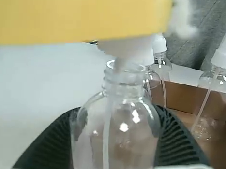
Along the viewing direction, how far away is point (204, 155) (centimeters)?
The depth is 8.4 centimeters.

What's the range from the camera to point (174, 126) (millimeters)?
Its depth is about 104 millimeters.

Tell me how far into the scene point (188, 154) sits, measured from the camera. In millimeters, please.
Depth: 86 millimeters.

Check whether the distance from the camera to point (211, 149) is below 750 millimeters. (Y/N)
Y

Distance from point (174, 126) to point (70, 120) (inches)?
Estimated: 2.0 inches.

